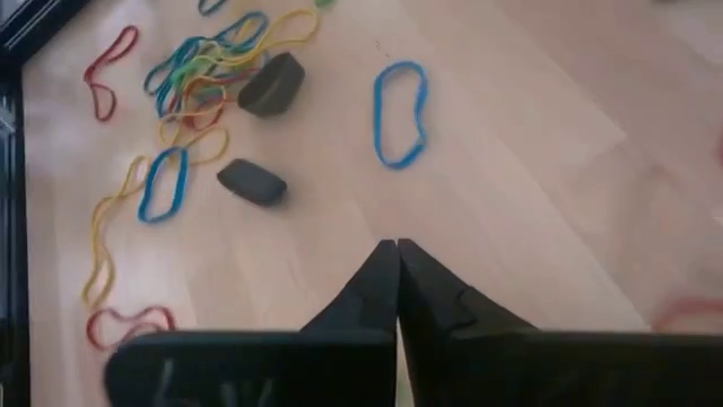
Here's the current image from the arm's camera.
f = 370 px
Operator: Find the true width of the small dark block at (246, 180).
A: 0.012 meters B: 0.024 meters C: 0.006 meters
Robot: B
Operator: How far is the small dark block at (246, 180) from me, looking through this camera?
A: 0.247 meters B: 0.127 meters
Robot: A
